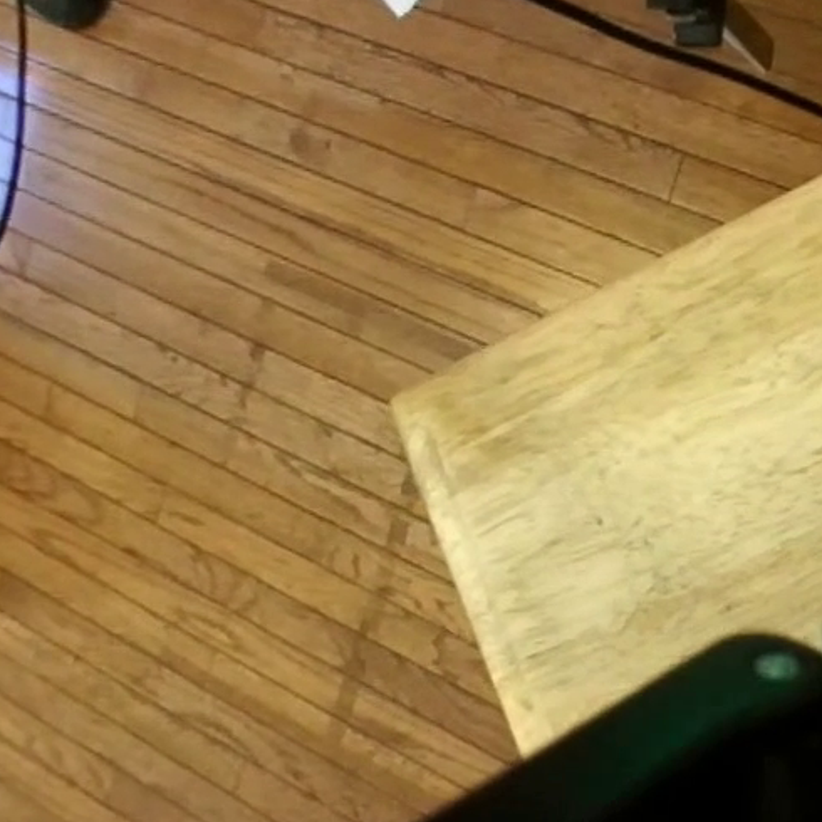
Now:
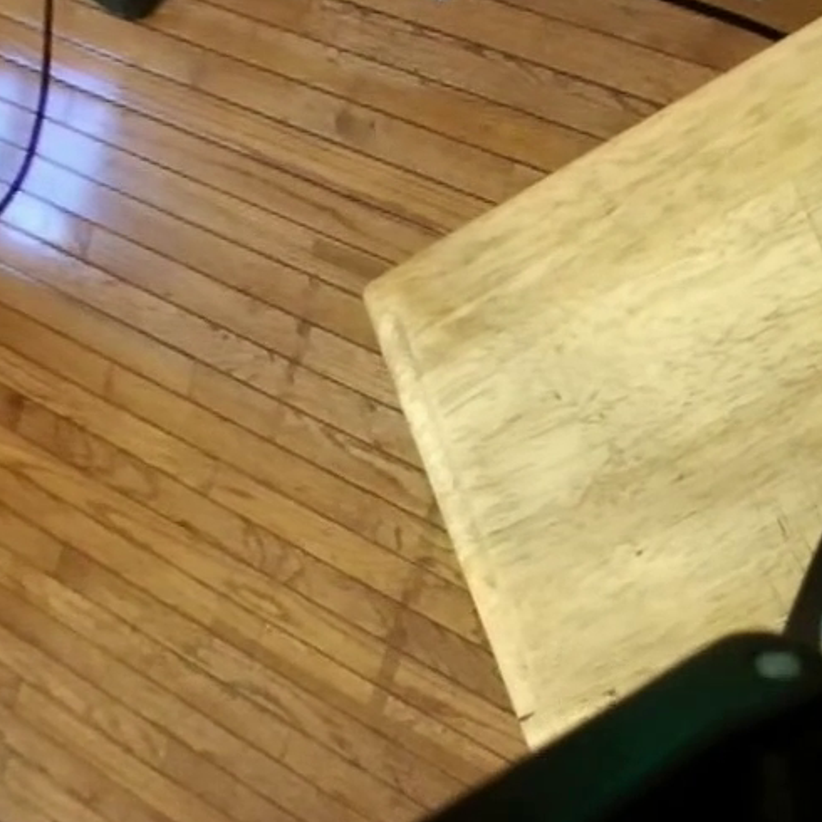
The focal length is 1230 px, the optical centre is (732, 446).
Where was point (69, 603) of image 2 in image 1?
[8, 631]
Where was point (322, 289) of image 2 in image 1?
[276, 311]
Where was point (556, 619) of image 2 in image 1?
hidden
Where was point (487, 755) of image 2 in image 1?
[447, 786]
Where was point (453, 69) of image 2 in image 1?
[413, 90]
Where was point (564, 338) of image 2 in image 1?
[607, 461]
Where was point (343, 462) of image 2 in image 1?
[297, 488]
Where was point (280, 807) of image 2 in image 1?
out of view
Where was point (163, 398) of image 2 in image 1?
[108, 421]
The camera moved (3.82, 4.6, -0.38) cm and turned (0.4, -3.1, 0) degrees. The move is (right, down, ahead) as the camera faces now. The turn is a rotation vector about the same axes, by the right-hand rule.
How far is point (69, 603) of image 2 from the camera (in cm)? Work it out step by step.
Match in image 1: (8, 631)
Lens distortion: small
Without the rotation = (8, 631) rotated by (-0.4, 3.1, 0) degrees = (94, 634)
Disparity in y = 634 - 603 = 31 px
Pixels from centre = 634 - 446 = 188 px
Depth = (focal length * move down - pixels from centre * move ahead) / disparity = (1230 * 4.6 - 188 * (-0.38)) / 31 = (5658 - (-71.44)) / 31 = 5729.44 / 31 = 184.8 cm
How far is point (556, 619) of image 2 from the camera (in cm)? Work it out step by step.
Match in image 1: hidden, so can't triangulate
Depth by eye: about 43.1 cm
